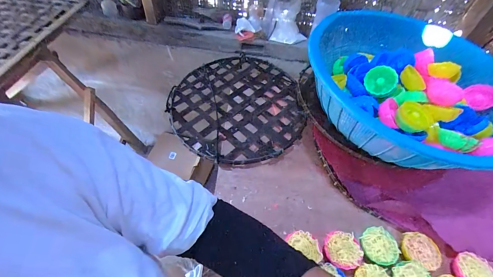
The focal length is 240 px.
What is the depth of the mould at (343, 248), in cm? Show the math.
Opposite edges: (324, 250), (362, 250)
Actual span: about 6.8 cm
Span in the image = 362 - 324 = 38 px
Depth = focal length * actual span / span in the image = 240 * 6.8 / 38 = 42.9 cm
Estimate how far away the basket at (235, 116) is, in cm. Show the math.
Opposite edges: (165, 111), (304, 111)
Actual span: about 35.1 cm
Span in the image = 304 - 165 = 139 px
Depth = focal length * actual span / span in the image = 240 * 35.1 / 139 = 60.6 cm
